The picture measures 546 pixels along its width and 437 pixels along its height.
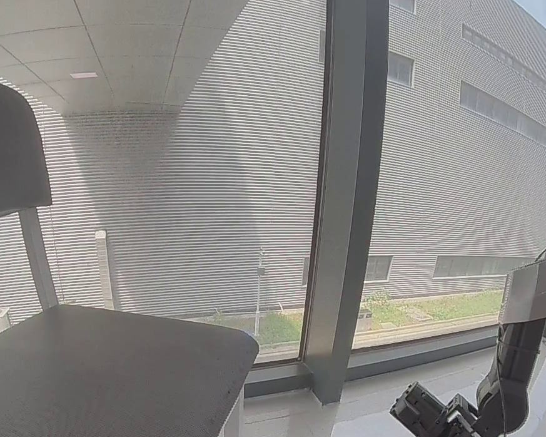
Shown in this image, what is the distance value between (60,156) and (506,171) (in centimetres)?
143.8

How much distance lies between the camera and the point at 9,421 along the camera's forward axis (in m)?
0.190

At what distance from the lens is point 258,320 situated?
85.6 centimetres

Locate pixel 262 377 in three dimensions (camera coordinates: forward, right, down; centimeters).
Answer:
(83.1, -2.5, 44.0)

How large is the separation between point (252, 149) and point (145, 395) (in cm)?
62.9

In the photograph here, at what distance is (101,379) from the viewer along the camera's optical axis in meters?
0.270

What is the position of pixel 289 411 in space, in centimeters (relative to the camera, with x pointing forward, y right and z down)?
(77.3, 5.5, 51.8)

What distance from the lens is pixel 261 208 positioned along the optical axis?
2.680 feet

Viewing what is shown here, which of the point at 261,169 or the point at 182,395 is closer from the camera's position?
the point at 182,395

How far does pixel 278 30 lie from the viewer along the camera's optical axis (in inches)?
30.39

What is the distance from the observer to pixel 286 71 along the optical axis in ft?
2.603

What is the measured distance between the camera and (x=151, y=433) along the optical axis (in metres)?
0.211

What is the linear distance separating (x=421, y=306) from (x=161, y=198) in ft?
3.067

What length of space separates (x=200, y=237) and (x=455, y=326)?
107.4 cm

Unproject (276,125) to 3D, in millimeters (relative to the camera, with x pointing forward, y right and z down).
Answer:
(803, 9, -226)

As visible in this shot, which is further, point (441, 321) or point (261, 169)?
point (441, 321)

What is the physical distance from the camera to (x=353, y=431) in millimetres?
709

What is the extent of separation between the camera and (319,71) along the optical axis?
0.820 metres

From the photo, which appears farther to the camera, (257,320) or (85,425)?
(257,320)

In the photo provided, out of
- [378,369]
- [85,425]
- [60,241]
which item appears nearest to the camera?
[85,425]

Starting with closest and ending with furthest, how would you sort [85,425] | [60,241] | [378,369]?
[85,425] < [60,241] < [378,369]

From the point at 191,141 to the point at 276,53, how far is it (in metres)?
0.295

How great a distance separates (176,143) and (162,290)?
0.351 m
